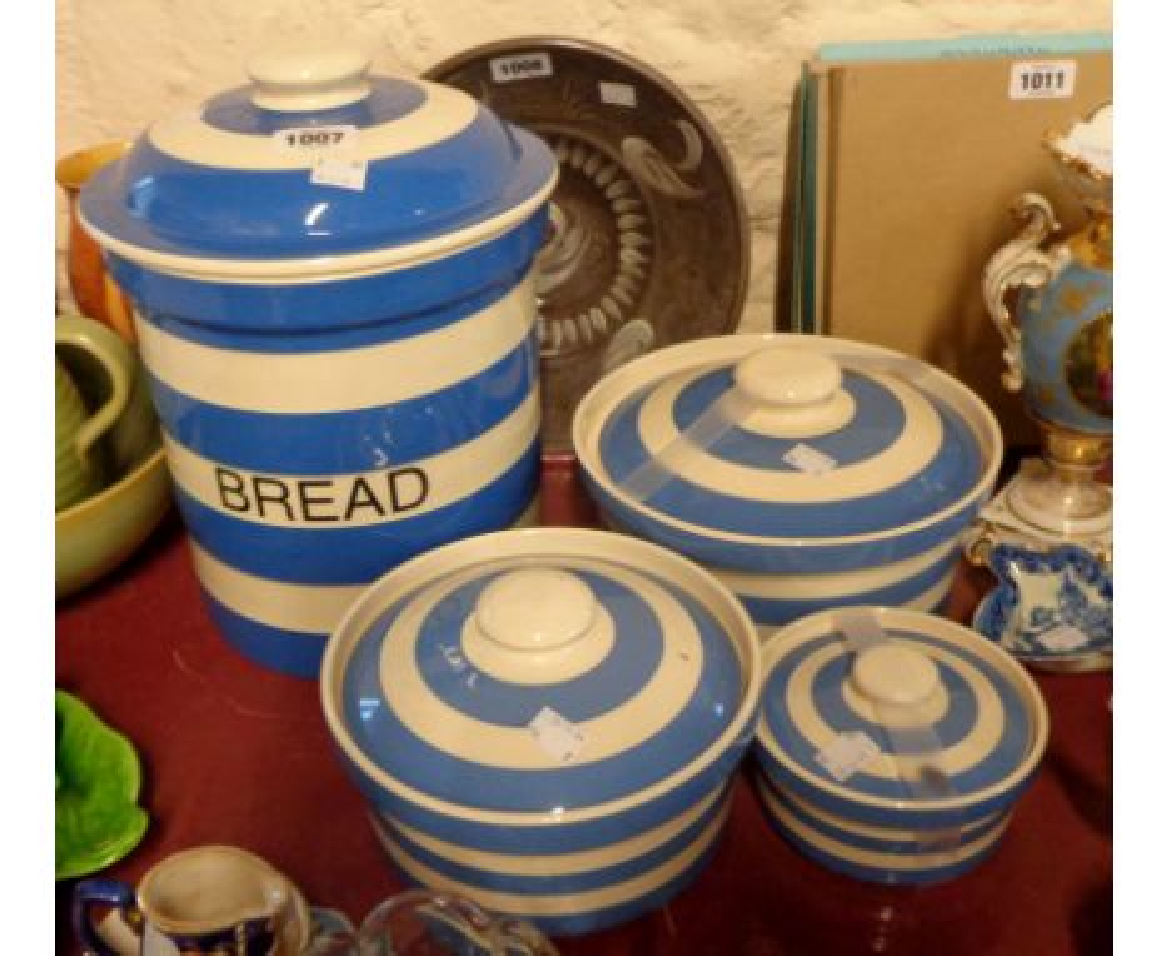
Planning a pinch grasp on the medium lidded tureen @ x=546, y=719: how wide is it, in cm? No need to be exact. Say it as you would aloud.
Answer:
Twenty centimetres.
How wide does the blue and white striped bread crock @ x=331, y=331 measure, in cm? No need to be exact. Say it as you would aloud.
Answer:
Twenty centimetres.
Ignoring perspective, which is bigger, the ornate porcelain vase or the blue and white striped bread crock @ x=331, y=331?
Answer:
The blue and white striped bread crock.
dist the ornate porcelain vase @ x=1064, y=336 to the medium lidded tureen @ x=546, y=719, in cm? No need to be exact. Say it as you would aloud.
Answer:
Thirty-six centimetres.
